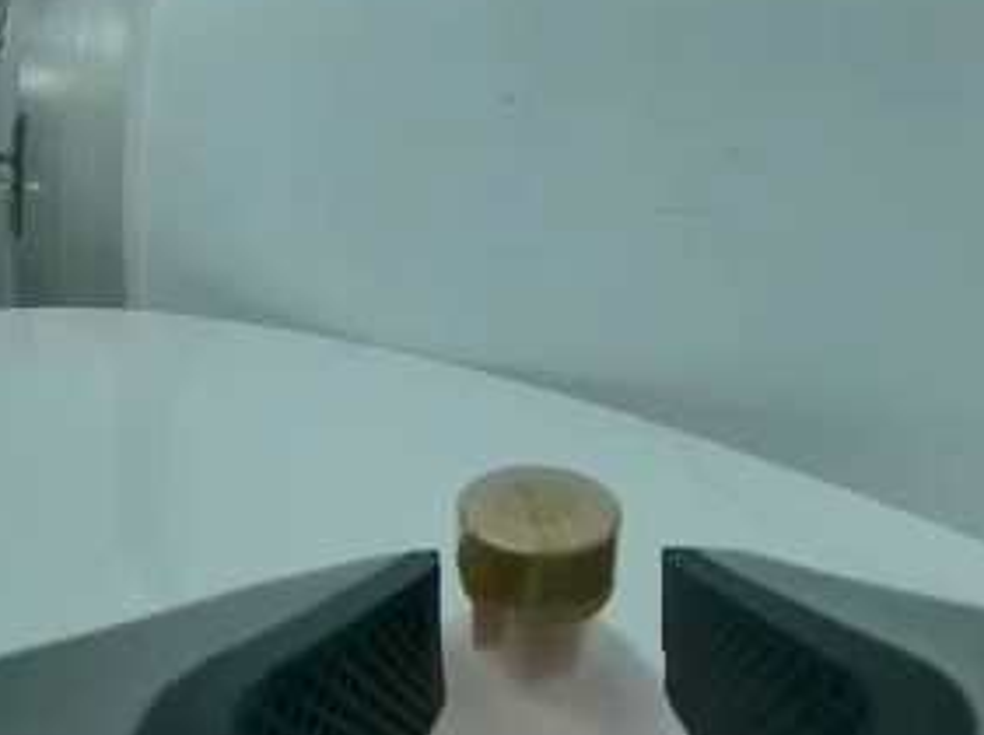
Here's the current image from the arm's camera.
width across the round wooden cap: 3 centimeters
the round wooden cap observed depth: 8 centimeters
